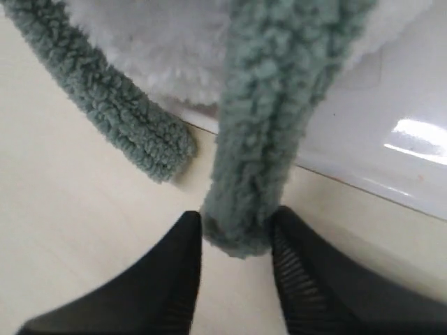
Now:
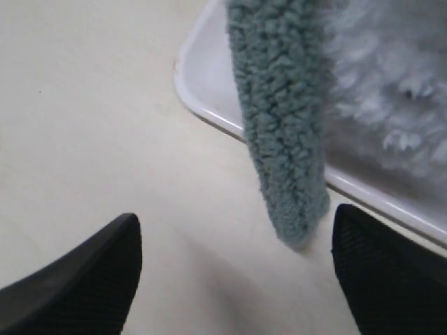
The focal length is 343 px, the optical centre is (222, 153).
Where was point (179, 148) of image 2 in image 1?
hidden
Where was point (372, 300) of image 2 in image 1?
on the gripper
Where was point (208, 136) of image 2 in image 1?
hidden
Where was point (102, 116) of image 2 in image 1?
[37, 102]
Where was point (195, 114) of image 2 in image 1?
hidden
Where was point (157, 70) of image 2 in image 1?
hidden
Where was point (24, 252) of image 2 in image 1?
out of view
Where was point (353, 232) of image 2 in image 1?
on the gripper
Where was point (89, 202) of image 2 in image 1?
[35, 175]
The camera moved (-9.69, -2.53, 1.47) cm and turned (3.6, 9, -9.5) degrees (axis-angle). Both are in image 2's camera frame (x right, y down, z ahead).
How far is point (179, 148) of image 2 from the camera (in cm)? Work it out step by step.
In image 1: hidden, so can't triangulate
Estimated depth ≈ 21.0 cm
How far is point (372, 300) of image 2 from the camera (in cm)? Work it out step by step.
In image 1: it moves with the camera, so can't triangulate
Estimated depth ≈ 9.2 cm
